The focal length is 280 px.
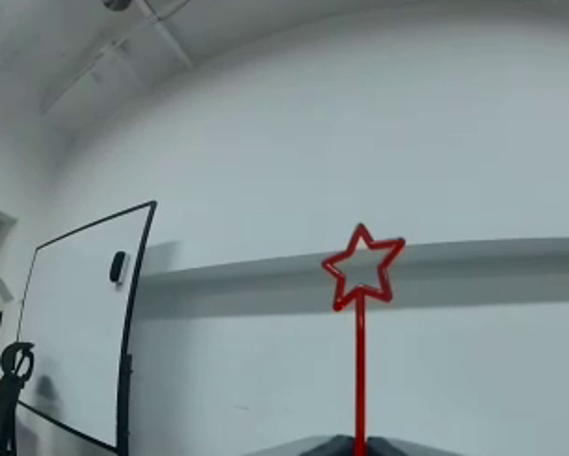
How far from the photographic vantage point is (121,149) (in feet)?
6.254

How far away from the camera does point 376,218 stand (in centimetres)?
83.7

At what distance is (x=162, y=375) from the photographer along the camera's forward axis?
3.650ft

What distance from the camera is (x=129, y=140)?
1.917 m

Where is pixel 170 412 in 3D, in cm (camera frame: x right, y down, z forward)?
(-51.9, 72.3, 101.8)

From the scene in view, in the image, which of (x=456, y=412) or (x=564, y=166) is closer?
(x=456, y=412)

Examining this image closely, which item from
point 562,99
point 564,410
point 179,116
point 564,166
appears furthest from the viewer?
point 179,116

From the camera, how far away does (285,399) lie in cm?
84.1

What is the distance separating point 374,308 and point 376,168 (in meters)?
0.473

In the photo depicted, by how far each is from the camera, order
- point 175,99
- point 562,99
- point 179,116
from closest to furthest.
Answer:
1. point 562,99
2. point 179,116
3. point 175,99

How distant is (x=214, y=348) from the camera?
3.447 ft

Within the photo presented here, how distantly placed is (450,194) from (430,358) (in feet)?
1.696

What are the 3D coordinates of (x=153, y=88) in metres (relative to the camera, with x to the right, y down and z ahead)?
(-1.050, -1.108, 2.217)

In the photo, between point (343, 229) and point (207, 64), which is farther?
point (207, 64)

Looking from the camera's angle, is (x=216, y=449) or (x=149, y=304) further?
(x=149, y=304)

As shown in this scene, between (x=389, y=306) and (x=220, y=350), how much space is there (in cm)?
66.7

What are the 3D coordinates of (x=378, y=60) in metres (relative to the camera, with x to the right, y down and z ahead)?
(0.393, -0.806, 1.238)

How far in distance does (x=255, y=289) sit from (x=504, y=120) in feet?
3.709

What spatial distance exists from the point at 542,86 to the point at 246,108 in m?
1.321

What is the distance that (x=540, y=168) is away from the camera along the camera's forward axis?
683 millimetres

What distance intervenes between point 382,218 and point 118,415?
3.479 feet

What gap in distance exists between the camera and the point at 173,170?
1447mm

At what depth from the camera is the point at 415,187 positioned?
835 millimetres
